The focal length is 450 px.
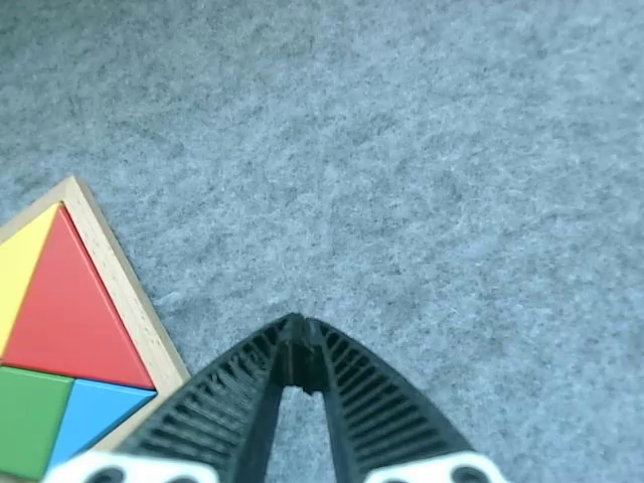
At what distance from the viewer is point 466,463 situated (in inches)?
3.04

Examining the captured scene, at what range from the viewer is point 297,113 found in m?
0.200

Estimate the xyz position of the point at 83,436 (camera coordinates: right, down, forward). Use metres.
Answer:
(-0.088, 0.068, 0.158)

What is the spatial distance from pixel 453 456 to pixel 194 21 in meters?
0.239

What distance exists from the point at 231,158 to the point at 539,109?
12.7 cm

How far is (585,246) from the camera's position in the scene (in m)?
0.153

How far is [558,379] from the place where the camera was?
0.459 feet

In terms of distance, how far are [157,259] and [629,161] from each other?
183mm

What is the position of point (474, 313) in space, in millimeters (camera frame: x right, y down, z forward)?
(47, 24, 153)

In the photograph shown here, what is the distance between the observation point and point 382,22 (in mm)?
208

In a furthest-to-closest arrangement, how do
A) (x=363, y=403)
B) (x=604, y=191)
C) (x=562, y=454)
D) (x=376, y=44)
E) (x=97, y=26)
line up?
1. (x=97, y=26)
2. (x=376, y=44)
3. (x=604, y=191)
4. (x=562, y=454)
5. (x=363, y=403)

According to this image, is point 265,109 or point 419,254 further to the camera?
point 265,109

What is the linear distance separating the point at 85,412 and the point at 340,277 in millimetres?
103

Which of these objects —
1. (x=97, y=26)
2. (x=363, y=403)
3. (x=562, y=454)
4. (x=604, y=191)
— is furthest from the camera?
(x=97, y=26)

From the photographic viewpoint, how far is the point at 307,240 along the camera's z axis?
0.580ft

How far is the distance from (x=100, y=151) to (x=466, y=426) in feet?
0.655

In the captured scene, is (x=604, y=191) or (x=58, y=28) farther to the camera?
(x=58, y=28)

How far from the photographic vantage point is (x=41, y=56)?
259mm

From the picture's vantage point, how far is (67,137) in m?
0.228

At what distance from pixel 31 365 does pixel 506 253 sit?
18.1 centimetres

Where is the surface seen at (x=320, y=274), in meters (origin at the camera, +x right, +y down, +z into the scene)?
(-0.005, 0.012, 0.171)

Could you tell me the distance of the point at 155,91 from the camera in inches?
8.88

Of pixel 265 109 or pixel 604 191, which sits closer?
pixel 604 191
